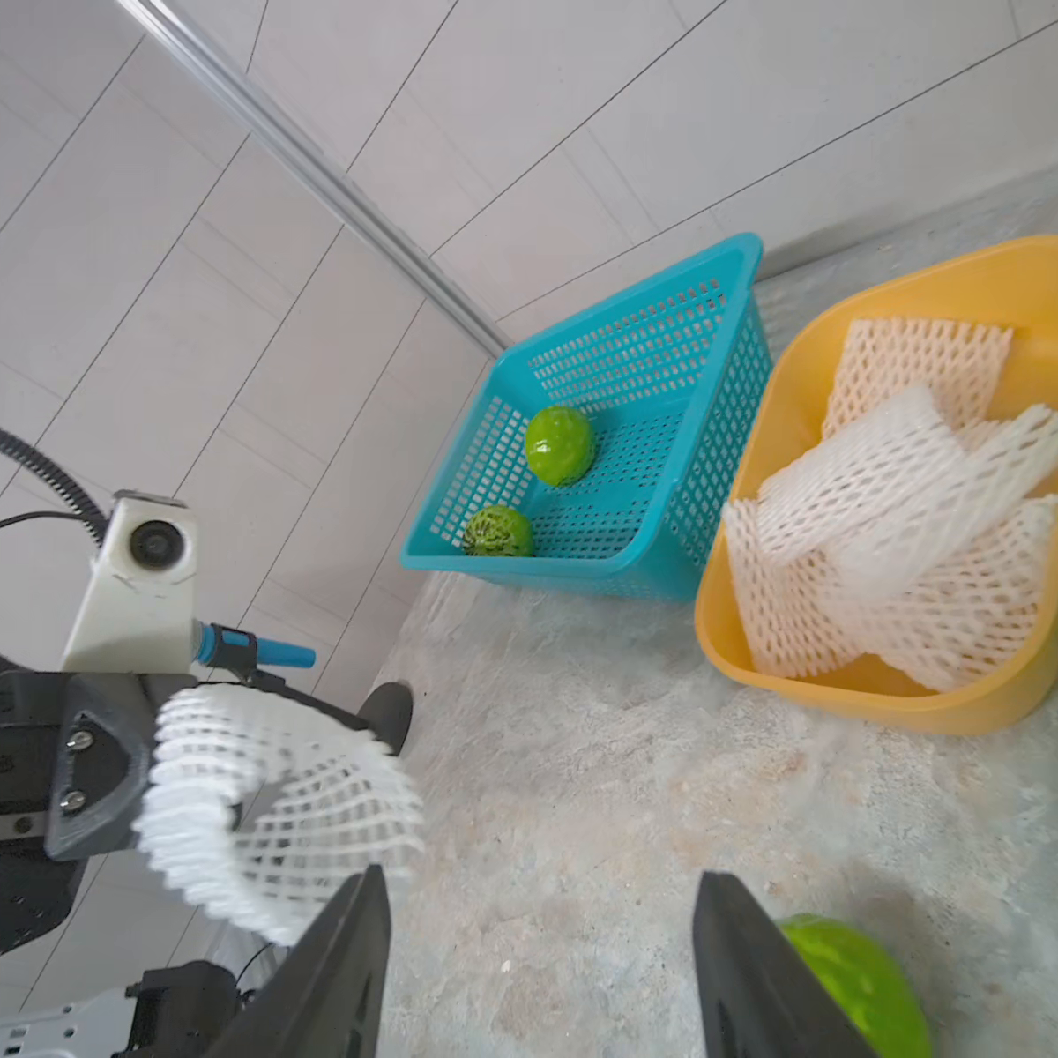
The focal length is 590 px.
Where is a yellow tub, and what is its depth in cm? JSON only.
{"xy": [1032, 284], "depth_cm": 31.3}
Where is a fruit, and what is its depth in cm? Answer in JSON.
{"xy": [562, 435], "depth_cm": 58.9}
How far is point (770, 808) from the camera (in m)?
0.333
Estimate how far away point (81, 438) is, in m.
0.650
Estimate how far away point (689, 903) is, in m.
0.342
